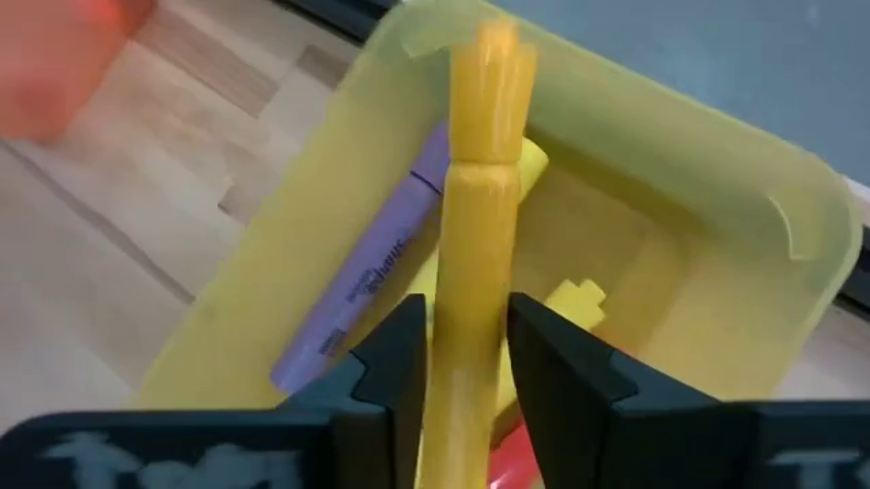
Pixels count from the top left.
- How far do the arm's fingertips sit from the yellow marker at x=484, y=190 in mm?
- 33 mm.
